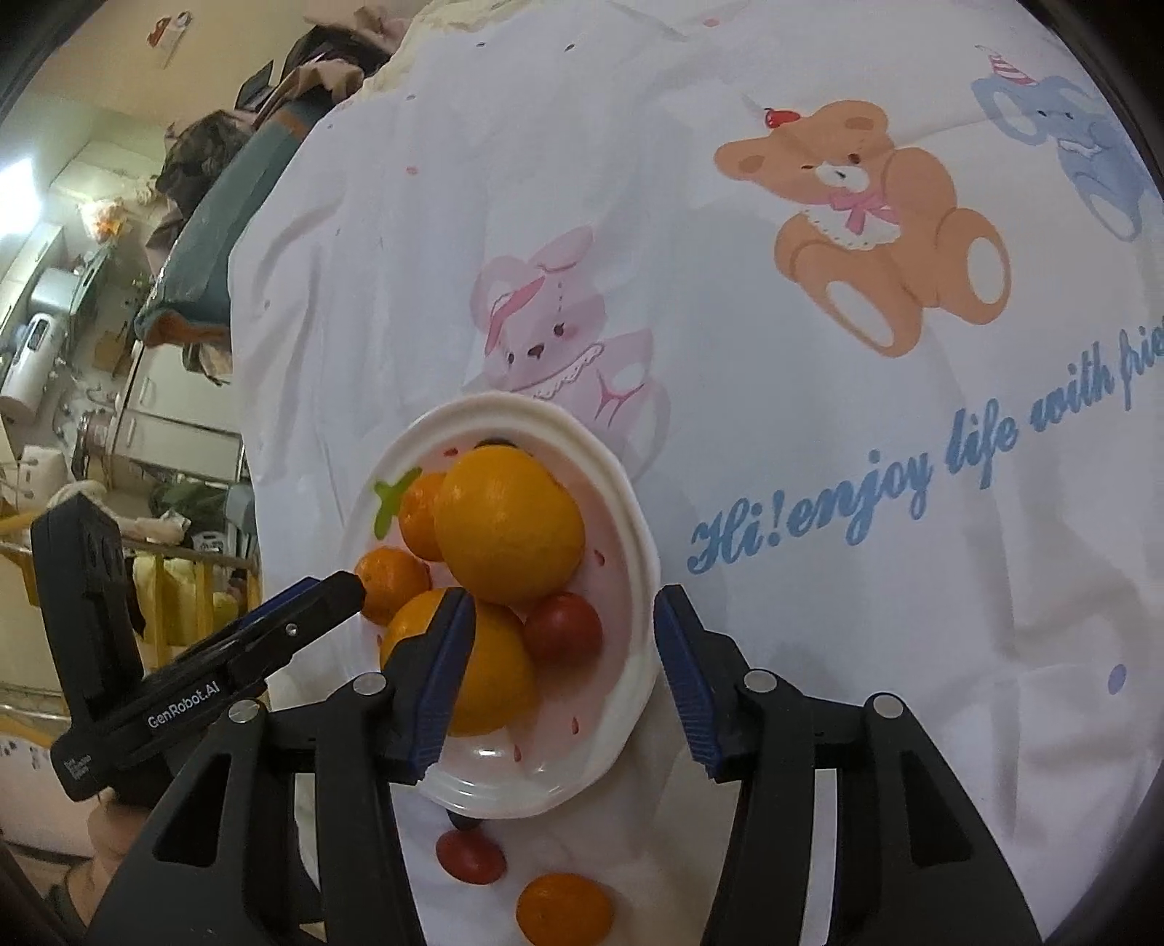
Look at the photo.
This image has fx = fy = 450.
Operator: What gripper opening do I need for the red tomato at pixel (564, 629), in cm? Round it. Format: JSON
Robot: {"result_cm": 3}
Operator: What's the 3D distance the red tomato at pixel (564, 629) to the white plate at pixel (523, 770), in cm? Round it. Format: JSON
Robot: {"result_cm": 7}
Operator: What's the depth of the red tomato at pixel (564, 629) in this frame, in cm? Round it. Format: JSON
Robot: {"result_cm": 16}
